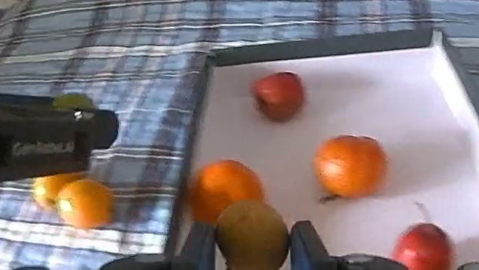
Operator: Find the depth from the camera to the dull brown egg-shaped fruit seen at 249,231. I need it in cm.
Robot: approximately 13.7 cm
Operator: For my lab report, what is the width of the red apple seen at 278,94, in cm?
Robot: approximately 3.4 cm
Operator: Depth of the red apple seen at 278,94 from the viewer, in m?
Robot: approximately 0.369 m
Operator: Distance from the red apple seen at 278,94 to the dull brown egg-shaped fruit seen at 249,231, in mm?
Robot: approximately 236 mm
